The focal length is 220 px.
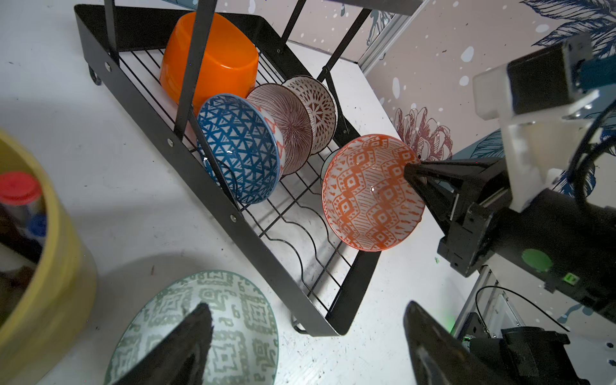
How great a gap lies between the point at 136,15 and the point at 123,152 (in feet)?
0.497

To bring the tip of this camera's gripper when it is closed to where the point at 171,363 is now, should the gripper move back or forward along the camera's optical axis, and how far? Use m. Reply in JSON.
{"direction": "back", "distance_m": 0.027}

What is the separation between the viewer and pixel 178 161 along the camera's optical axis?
0.225m

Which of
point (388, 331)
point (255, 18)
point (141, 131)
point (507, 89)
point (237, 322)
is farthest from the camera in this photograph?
point (255, 18)

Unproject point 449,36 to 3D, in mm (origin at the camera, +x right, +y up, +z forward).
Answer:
(398, 396, 604)

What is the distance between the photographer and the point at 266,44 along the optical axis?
0.420m

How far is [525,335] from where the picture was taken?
0.320m

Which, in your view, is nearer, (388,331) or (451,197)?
(451,197)

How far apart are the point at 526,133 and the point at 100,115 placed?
39.2 centimetres

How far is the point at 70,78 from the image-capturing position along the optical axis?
24.5cm

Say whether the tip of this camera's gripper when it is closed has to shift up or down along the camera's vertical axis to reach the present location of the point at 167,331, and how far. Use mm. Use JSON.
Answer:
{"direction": "down", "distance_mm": 42}

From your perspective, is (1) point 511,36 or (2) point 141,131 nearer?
(2) point 141,131

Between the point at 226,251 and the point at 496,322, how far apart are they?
0.635 metres

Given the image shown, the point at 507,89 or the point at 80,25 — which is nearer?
the point at 507,89

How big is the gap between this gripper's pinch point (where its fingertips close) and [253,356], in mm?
122

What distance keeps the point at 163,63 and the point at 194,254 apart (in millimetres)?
214

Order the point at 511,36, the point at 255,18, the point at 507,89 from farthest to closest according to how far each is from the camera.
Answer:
the point at 511,36 > the point at 255,18 > the point at 507,89

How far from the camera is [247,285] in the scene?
0.176m

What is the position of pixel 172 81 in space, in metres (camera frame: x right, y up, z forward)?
(-0.161, 0.120, 0.260)

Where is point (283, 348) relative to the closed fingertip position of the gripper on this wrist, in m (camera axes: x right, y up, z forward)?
(-0.026, -0.119, 0.151)

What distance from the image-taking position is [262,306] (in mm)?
175

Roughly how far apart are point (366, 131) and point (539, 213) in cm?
46.0

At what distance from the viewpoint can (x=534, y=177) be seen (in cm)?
14.5

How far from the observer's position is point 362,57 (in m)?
0.778

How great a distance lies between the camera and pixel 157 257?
21.8 cm

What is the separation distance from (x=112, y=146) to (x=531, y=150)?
1.227 feet

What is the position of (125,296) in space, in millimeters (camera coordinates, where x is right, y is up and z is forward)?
(-163, -91, 194)
